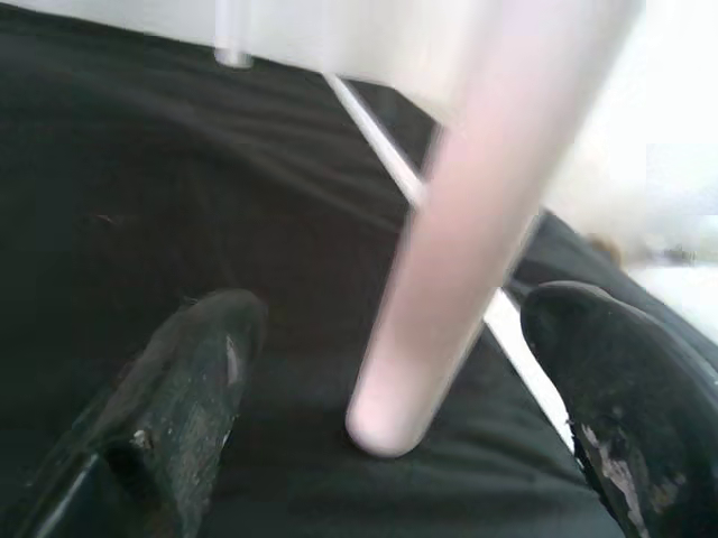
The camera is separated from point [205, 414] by 7.0 cm.
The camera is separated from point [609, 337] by 7.5 cm.
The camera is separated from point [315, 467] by 14.7 cm.
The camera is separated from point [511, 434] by 18.3 cm.
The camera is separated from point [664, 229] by 87.0 cm.
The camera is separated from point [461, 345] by 13.5 cm.
